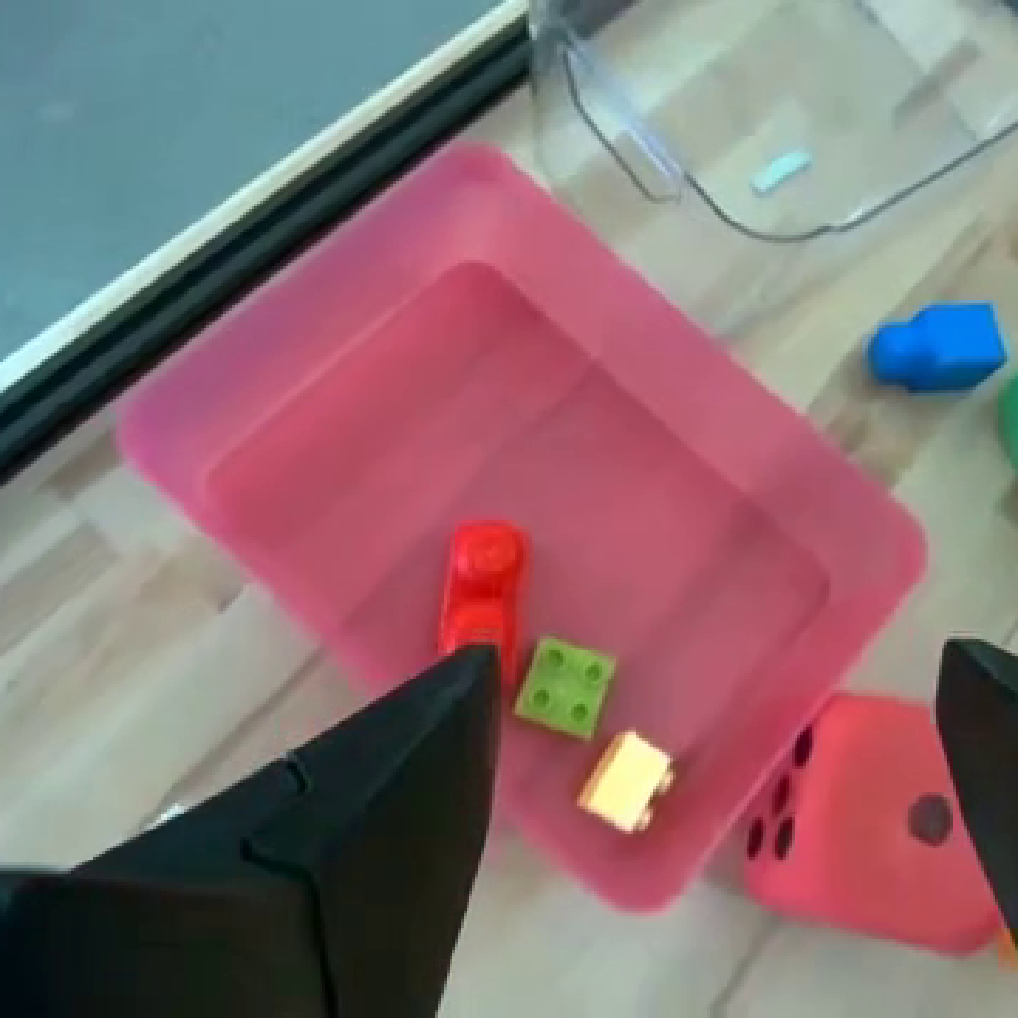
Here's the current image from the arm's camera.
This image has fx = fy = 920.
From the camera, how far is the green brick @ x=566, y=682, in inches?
14.2 in.
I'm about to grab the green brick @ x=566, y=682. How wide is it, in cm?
3.2 cm.
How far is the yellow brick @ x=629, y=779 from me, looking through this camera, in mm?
344 mm.
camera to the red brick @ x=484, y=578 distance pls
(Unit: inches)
13.8 in.
